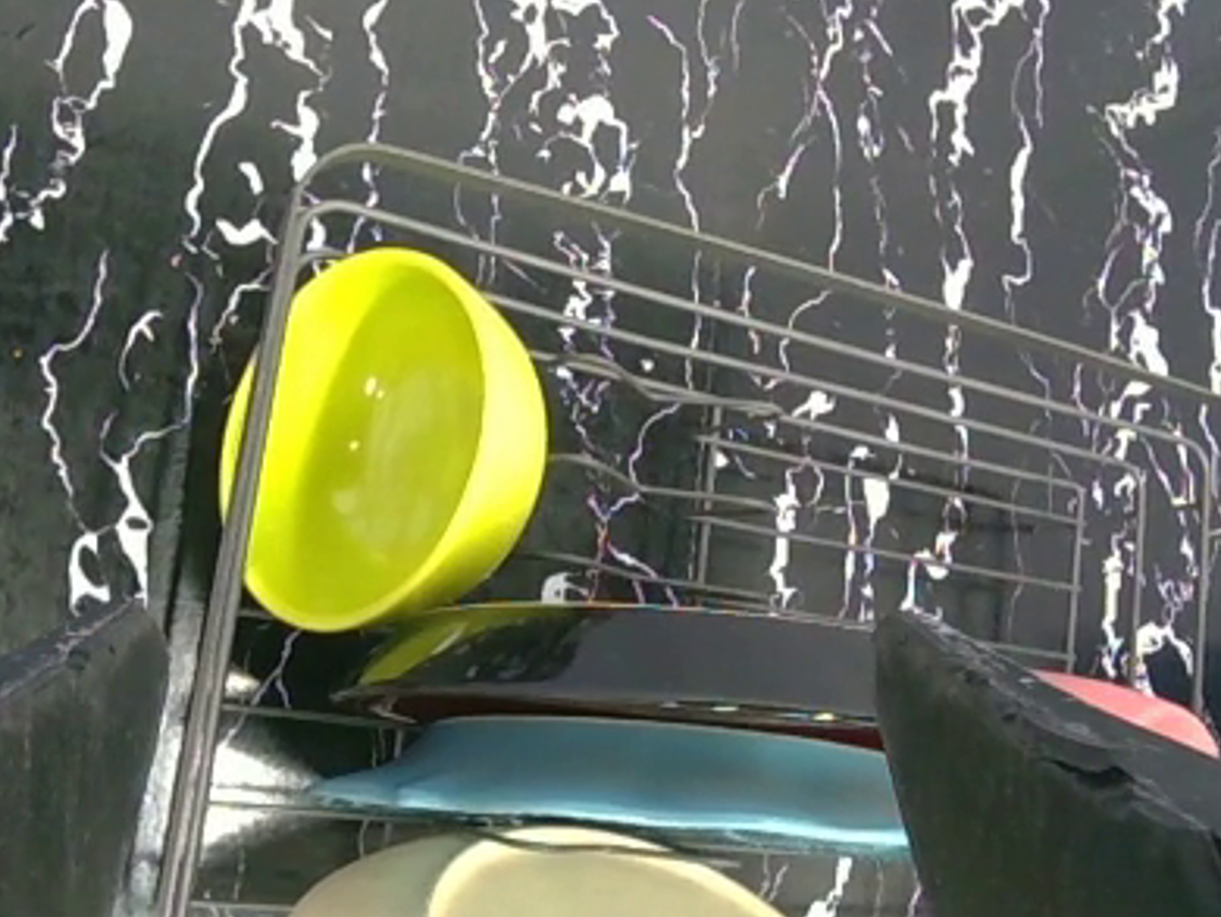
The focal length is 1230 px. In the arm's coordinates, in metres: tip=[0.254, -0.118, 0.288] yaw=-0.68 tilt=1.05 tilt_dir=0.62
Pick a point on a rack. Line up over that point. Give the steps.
Rack: pixel (790, 436)
Where the gripper would land: (217, 632)
Error right in the image ≈ 0.243 m
Error up in the image ≈ 0.082 m
Image right, in the arm's axes = (cos(yaw), sin(yaw)) = (cos(-0.68), sin(-0.68)) = (0.778, -0.629)
Image up, in the arm's axes = (-sin(yaw), cos(yaw)) = (0.629, 0.778)
Move = error right * image right + error up * image up = 0.243 * (0.778, -0.629) + 0.082 * (0.629, 0.778) = (0.241, -0.089) m
Target = tip + move = (0.254, -0.118) + (0.241, -0.089) = (0.495, -0.207) m
Length of the move = sqrt(0.241^2 + (-0.089)^2) = 0.257 m
Lined up before the move (within 0.02 m)? 0.257 >= 0.02, so no
